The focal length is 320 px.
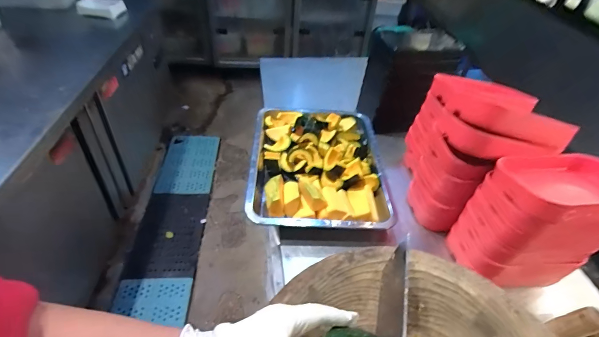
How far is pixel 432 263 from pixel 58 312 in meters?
0.45

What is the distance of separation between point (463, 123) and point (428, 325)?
0.31 m

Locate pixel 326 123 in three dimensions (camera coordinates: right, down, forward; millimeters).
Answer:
(65, -110, 791)

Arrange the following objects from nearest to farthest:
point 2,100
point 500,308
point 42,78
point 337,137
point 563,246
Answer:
point 500,308 → point 563,246 → point 337,137 → point 2,100 → point 42,78

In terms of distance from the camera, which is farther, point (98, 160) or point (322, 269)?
point (98, 160)

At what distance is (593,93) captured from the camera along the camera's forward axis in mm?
1603

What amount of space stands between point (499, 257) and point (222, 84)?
2303mm

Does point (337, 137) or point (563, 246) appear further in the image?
point (337, 137)

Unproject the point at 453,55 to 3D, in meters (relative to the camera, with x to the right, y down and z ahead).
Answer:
(0.369, -0.270, 0.777)

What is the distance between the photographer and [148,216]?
1509 millimetres

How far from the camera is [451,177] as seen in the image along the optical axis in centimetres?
55.3

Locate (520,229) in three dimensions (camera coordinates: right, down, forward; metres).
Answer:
(0.308, 0.086, 0.450)

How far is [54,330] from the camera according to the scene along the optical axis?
0.934 feet

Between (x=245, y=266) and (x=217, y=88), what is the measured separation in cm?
153.1

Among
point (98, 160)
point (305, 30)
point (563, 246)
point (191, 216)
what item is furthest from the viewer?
point (305, 30)

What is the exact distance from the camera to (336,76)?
123.7 centimetres

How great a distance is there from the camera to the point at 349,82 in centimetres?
124.8

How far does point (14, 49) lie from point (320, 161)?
116.9cm

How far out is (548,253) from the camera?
1.599ft

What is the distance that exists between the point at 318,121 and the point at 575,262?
548 mm

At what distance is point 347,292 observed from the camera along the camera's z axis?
1.375ft

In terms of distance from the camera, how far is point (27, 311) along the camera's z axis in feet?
0.94

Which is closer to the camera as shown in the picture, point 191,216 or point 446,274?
point 446,274
